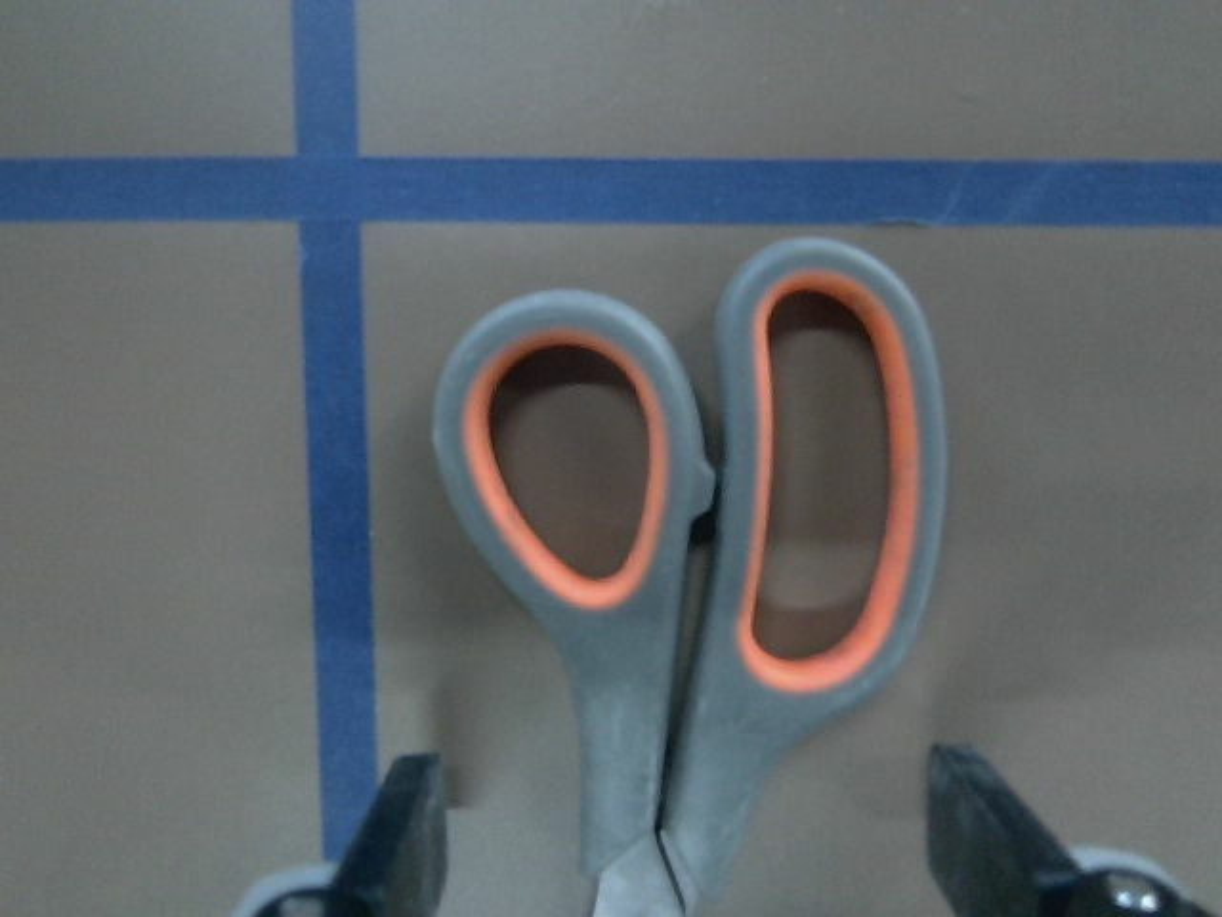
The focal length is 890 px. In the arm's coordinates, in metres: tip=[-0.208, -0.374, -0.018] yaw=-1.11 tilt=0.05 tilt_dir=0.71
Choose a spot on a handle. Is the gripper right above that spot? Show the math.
Handle: pixel (753, 698)
Where the gripper would land: (681, 781)
Offset right in the image ≈ 0.011 m
Offset up in the image ≈ 0.021 m
Image right, in the arm's axes = (cos(yaw), sin(yaw)) = (cos(-1.11), sin(-1.11)) = (0.445, -0.896)
Image up, in the arm's axes = (-sin(yaw), cos(yaw)) = (0.896, 0.445)
Move = offset right · image right + offset up · image up = 0.011 · (0.445, -0.896) + 0.021 · (0.896, 0.445) = (0.024, -0.001) m
Target = tip + move = (-0.208, -0.374) + (0.024, -0.001) = (-0.184, -0.375) m
Distance to move = √(0.024² + (-0.001)²) = 0.024 m
Lined up (within 0.02 m)? 0.024 ≥ 0.02, so no
